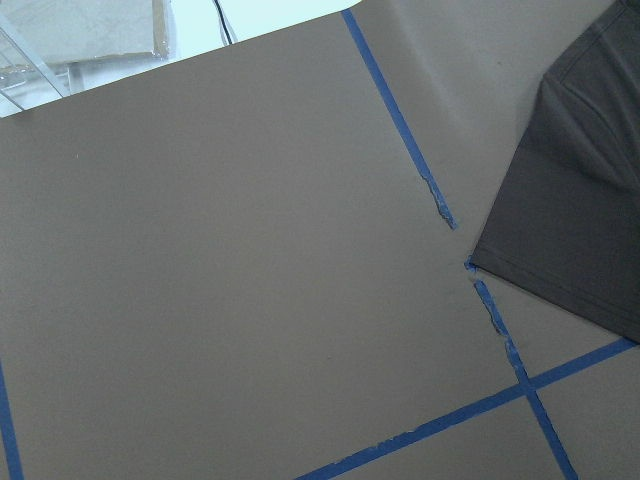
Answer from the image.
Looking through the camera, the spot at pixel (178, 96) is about 45.5 cm away.
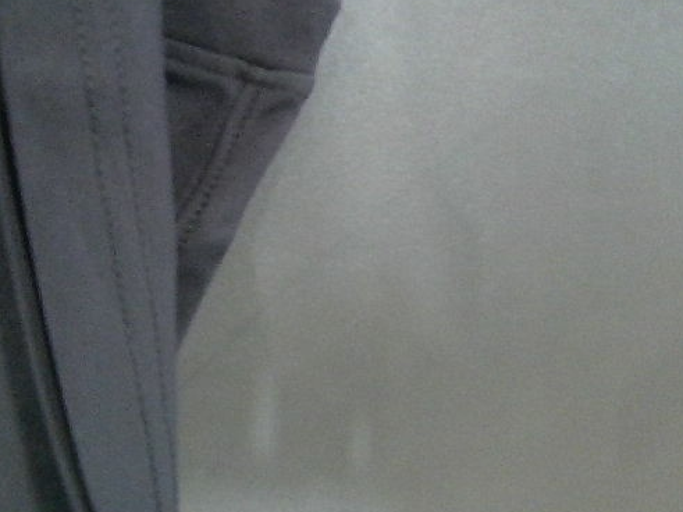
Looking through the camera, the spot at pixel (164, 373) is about 13.6 cm away.
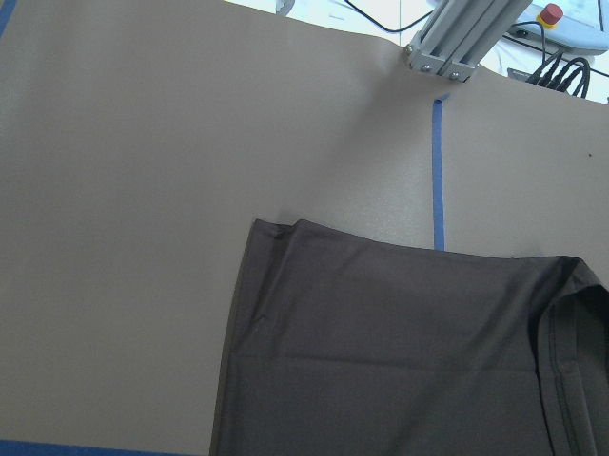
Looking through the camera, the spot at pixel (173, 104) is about 38.0 cm away.
